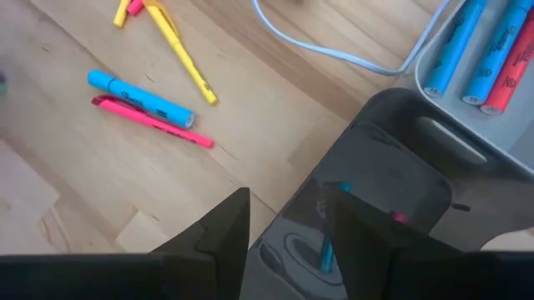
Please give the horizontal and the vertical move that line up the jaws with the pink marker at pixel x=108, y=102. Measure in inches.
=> left by 6.8 inches, then up by 0.2 inches
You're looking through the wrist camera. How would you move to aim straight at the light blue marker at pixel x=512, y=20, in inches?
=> right by 8.6 inches, then up by 3.2 inches
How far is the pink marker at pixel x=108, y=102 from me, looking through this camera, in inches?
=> 11.0 inches
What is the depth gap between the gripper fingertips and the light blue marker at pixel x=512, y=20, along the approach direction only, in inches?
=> 7.0 inches
